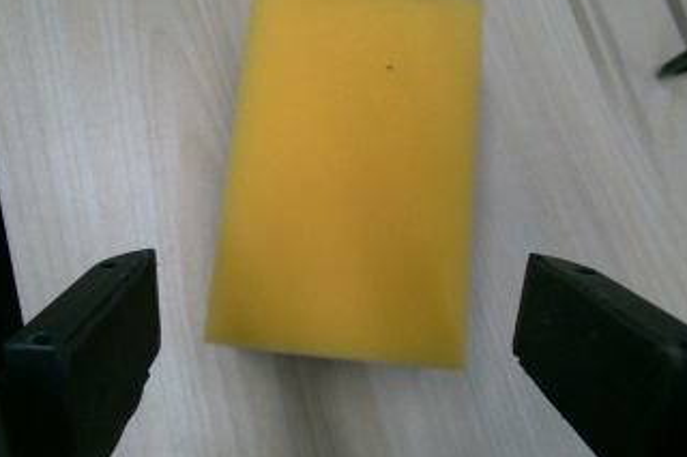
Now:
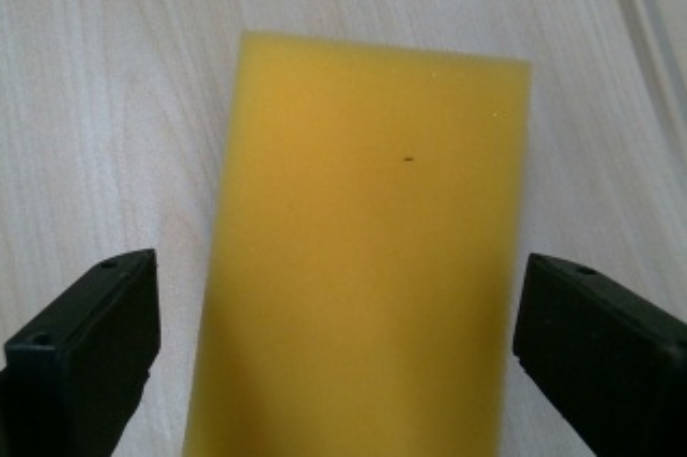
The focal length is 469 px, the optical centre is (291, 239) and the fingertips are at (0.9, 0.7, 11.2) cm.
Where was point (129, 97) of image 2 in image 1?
[156, 45]
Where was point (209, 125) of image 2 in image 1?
[223, 63]
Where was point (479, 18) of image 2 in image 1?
out of view
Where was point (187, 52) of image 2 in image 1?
[205, 9]
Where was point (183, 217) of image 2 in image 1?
[200, 140]
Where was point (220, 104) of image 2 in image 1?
[231, 48]
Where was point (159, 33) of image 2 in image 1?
out of view
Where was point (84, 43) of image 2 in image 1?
[117, 1]
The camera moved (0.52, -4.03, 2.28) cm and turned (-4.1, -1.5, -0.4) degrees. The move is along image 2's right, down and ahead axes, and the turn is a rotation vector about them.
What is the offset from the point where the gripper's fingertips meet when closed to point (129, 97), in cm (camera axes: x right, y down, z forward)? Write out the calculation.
Same point in image 1: (156, 45)
Lens distortion: small
Without the rotation = (156, 45) rotated by (4.1, 1.5, 0.4) degrees = (166, 5)
Parallax in y = 5 - 97 = -92 px
Pixels from centre = 5 - 239 = -234 px
Depth = (focal length · move down - pixels from centre · move ahead) / parallax = (469 · (-4.03) - (-234) · 2.28) / (-92) = (-1890.07 - (-533.52)) / (-92) = -1356.55 / (-92) = 14.7 cm
Right of the camera = (x - centre x) · depth / focal length = (129 - 291) · 14.7 / 469 = -5.1 cm
Down from the camera = (y - centre y) · depth / focal length = (97 - 239) · 14.7 / 469 = -4.5 cm
From the fingertips = (right, down, depth) - fingertips = (-5.1, -4.5, 14.7) - (0.9, 0.7, 11.2) = (-6.0, -5.2, 3.5) cm
Between the fingers? no
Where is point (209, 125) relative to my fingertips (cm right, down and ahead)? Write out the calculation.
Same point in image 1: (223, 63)
Lens distortion: small
Without the rotation = (223, 63) rotated by (4.1, 1.5, 0.4) degrees = (235, 24)
Parallax in y = 24 - 125 = -101 px
Pixels from centre = 24 - 239 = -215 px
Depth = (focal length · move down - pixels from centre · move ahead) / parallax = (469 · (-4.03) - (-215) · 2.28) / (-101) = (-1890.07 - (-490.2)) / (-101) = -1399.87 / (-101) = 13.9 cm
Right of the camera = (x - centre x) · depth / focal length = (209 - 291) · 13.9 / 469 = -2.4 cm
Down from the camera = (y - centre y) · depth / focal length = (125 - 239) · 13.9 / 469 = -3.4 cm
From the fingertips = (right, down, depth) - fingertips = (-2.4, -3.4, 13.9) - (0.9, 0.7, 11.2) = (-3.3, -4.1, 2.7) cm
Between the fingers? no
